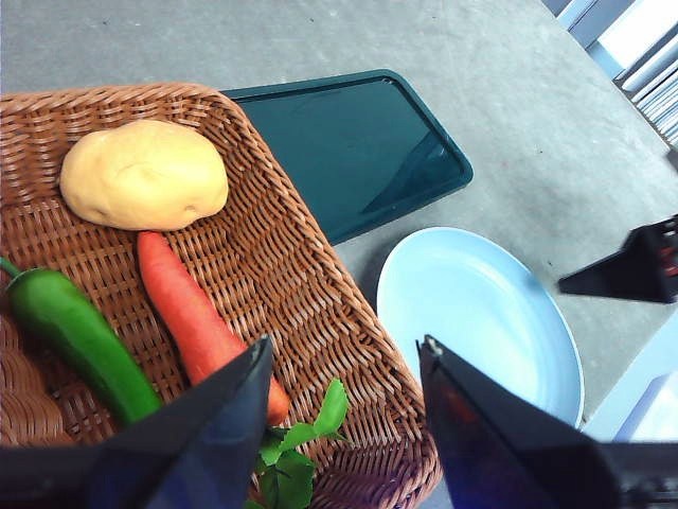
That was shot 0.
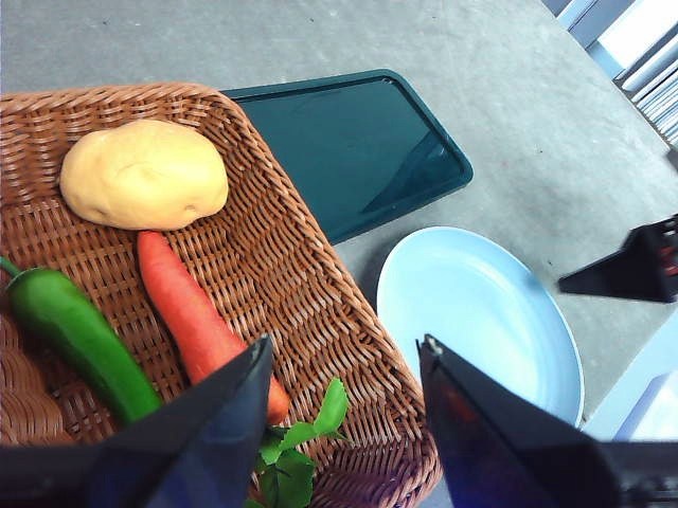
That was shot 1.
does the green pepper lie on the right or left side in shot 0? left
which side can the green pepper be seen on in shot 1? left
